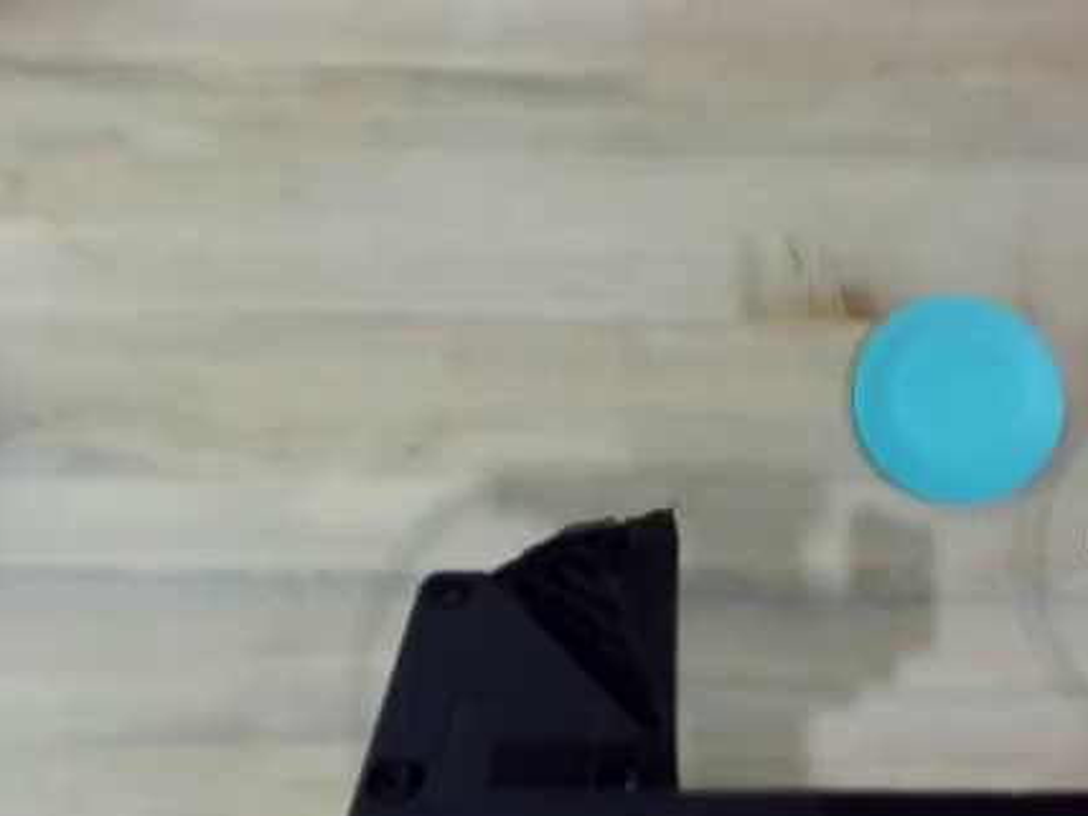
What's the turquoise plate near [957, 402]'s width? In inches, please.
Best guess: 4.6 inches.

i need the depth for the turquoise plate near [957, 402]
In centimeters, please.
Roughly 50.1 centimeters from the viewpoint.

